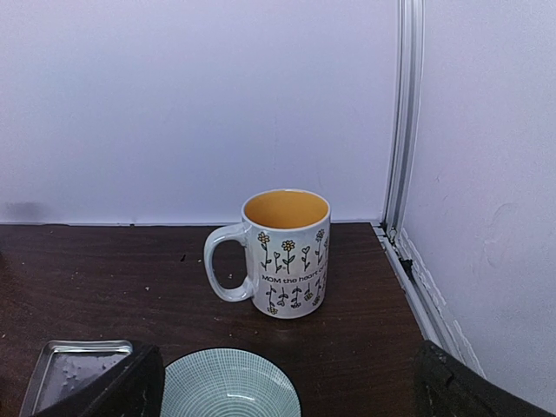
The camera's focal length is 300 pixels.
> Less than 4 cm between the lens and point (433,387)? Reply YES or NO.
NO
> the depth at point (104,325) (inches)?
11.2 in
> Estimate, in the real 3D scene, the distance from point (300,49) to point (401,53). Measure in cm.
15.9 cm
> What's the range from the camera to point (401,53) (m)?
0.389 m
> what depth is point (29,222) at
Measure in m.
0.520 m
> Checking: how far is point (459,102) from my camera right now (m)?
0.299 m
